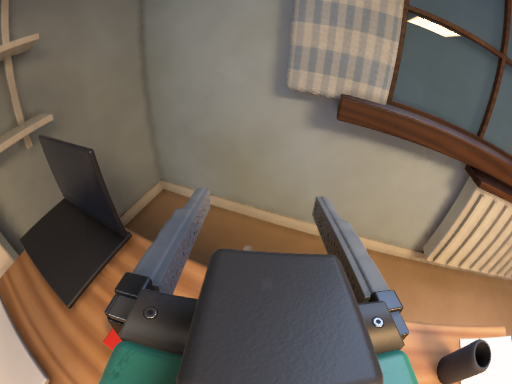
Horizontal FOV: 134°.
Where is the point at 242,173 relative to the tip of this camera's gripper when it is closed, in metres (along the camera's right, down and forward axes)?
(-0.091, -0.126, 1.229)

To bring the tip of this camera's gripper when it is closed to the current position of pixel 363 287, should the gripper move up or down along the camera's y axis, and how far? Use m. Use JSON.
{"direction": "down", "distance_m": 0.032}

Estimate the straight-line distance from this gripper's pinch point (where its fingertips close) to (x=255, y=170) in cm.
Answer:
118.8

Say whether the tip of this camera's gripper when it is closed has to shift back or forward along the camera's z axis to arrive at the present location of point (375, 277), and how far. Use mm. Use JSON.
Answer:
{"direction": "back", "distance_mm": 86}

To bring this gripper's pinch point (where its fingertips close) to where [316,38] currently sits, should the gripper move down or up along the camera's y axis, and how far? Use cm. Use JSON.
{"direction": "up", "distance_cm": 61.2}

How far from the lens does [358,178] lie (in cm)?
112.6

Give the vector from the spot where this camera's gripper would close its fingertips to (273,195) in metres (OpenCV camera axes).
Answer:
(0.108, 0.015, 1.243)

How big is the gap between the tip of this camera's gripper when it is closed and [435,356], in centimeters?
46.1

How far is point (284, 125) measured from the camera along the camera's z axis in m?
1.11

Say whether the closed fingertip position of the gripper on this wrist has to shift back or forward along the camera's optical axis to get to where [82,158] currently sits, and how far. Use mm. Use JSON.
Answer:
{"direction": "forward", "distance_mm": 143}

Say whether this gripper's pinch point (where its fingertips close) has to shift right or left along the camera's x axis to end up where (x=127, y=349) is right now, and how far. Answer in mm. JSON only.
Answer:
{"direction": "left", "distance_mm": 37}

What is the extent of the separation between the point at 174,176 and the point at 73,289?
1417 millimetres

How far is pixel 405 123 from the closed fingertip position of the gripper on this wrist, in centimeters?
81.9

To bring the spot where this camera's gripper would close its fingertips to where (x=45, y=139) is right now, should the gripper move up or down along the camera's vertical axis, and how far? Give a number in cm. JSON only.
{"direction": "up", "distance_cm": 13.8}

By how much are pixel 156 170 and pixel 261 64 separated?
1172 millimetres

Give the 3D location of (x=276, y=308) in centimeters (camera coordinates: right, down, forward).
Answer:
(0.4, 2.0, 3.4)

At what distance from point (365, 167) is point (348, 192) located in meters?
0.19

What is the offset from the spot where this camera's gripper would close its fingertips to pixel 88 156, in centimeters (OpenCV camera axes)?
(-29.4, -6.9, 12.9)

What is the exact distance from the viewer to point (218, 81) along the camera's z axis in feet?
3.56

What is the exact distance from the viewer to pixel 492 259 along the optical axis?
2.559 feet
